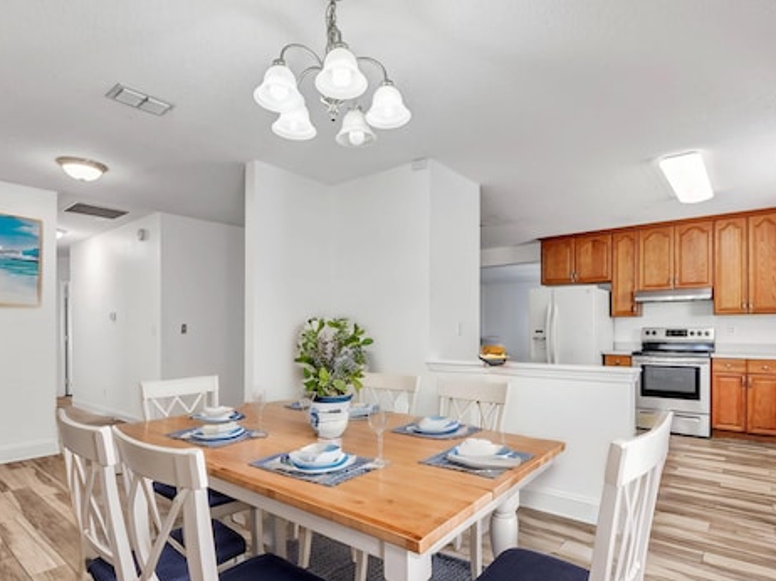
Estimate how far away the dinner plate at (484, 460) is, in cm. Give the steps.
Edges: (447, 459), (522, 461)
Actual span: about 23.2 cm
Span in pixels = sqrt((522 - 447)^2 + (461 - 459)^2) = 75 px
Focal length: about 470 px
Depth = focal length * actual span / span in pixels = 470 * 23.2 / 75 = 145.4 cm
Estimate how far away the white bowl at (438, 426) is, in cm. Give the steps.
Edges: (416, 425), (460, 425)
Actual span: about 18.3 cm
Span in pixels = 460 - 416 = 44 px
Depth = focal length * actual span / span in pixels = 470 * 18.3 / 44 = 195.5 cm
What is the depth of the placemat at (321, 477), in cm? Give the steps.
Edges: (251, 464), (375, 467)
Actual span: about 37.4 cm
Span in pixels = sqrt((375 - 251)^2 + (467 - 464)^2) = 124 px
Depth = focal length * actual span / span in pixels = 470 * 37.4 / 124 = 141.8 cm
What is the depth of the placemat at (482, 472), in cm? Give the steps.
Edges: (421, 462), (522, 463)
Actual span: about 32.0 cm
Span in pixels = sqrt((522 - 421)^2 + (463 - 462)^2) = 101 px
Depth = focal length * actual span / span in pixels = 470 * 32.0 / 101 = 148.9 cm
